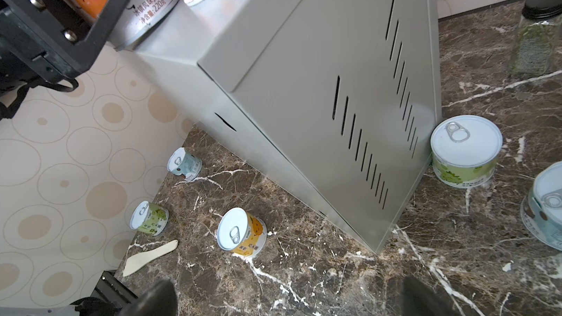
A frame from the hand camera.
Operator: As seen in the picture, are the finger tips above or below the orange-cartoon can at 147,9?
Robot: The finger tips appear below the orange-cartoon can at 147,9 in the picture.
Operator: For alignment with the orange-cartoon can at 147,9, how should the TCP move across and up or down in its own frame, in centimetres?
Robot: The gripper should go 10.2cm to the left and 10.2cm up.
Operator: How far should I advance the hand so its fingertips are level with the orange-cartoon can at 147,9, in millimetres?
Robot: Still 141mm.
